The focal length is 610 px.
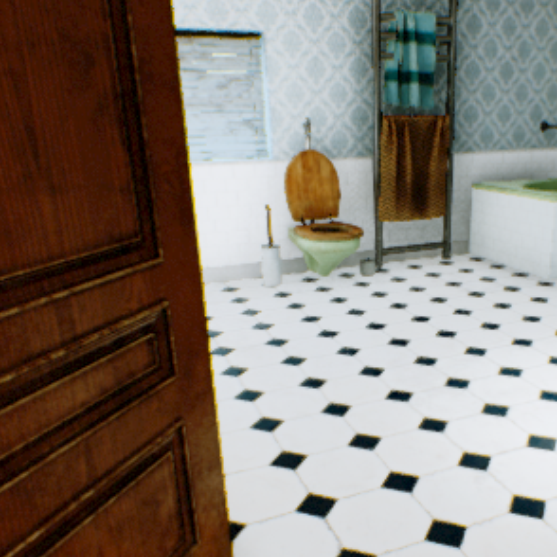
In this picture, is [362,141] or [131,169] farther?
[362,141]

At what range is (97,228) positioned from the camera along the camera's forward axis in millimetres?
1595

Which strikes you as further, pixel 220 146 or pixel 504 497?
pixel 220 146

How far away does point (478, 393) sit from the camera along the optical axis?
11.5ft

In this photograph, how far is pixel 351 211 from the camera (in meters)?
6.70

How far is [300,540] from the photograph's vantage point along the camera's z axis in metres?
2.38

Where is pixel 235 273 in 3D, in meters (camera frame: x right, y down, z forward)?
(-0.39, -0.03, 6.50)

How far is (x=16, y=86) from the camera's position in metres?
1.38

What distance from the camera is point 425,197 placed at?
664 centimetres

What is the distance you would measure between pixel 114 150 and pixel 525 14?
260 inches

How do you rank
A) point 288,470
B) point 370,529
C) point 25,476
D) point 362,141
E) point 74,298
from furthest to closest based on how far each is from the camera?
point 362,141 → point 288,470 → point 370,529 → point 74,298 → point 25,476

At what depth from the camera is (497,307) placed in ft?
16.7

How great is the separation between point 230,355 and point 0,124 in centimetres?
320

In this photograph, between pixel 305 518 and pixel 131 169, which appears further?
pixel 305 518

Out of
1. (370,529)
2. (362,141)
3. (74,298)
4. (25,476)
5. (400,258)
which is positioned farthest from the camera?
(400,258)

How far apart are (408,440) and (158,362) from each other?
1.70m

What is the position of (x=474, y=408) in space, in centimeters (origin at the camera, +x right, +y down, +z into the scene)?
(114, 75, 333)

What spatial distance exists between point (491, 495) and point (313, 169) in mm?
4381

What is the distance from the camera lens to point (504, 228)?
21.3 feet

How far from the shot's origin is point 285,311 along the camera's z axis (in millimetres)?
5359

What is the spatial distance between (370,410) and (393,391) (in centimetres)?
29

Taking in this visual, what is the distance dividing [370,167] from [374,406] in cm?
377

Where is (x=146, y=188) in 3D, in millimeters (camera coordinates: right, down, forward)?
(-340, -238, 1764)
